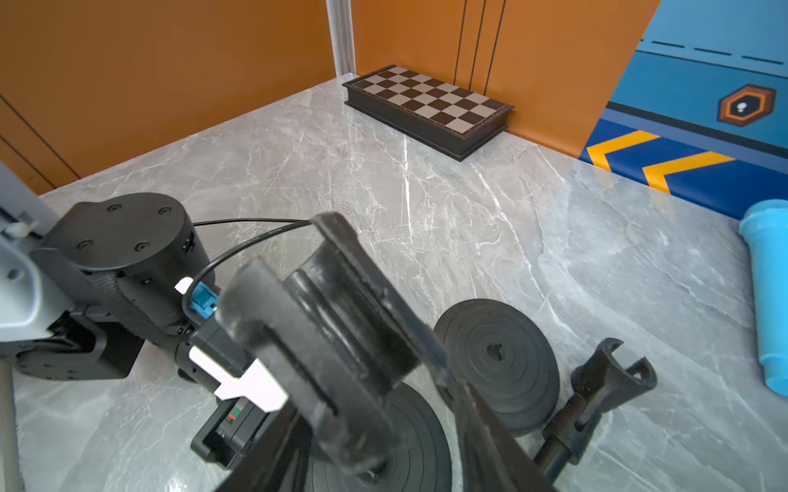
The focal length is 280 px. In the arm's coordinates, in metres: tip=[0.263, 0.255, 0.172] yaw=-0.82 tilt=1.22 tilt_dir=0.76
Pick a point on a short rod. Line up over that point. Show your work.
Short rod: pixel (610, 375)
Where the gripper would land: (392, 465)
Error right in the picture ≈ 0.163 m
Error up in the picture ≈ 0.046 m
Picture right, in the arm's axes = (cos(yaw), sin(yaw)) = (cos(-0.82), sin(-0.82)) = (0.682, -0.731)
Picture up, in the arm's axes = (-sin(yaw), cos(yaw)) = (0.731, 0.682)
Move = error right * picture right + error up * picture up = 0.163 * (0.682, -0.731) + 0.046 * (0.731, 0.682) = (0.145, -0.088) m
New position = tip + move = (0.263, 0.255) + (0.145, -0.088) = (0.408, 0.167) m
Distance to move = sqrt(0.145^2 + (-0.088)^2) = 0.170 m
Lined up before moving (within 0.02 m)? 0.170 >= 0.02, so no
